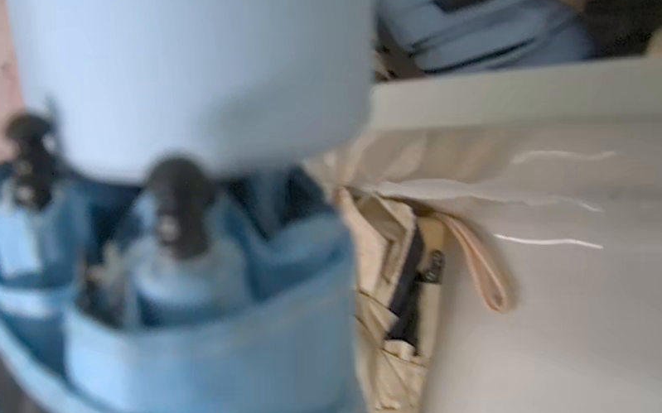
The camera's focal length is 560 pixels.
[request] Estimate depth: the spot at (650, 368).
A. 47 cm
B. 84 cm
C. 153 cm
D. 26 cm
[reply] D. 26 cm
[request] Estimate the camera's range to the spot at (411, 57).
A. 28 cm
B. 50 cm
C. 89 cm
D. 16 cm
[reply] A. 28 cm
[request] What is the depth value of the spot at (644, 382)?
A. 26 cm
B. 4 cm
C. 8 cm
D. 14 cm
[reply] A. 26 cm
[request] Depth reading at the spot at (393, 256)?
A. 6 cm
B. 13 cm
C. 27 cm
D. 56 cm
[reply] C. 27 cm
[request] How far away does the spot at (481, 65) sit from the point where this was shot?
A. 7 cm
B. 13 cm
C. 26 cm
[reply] C. 26 cm
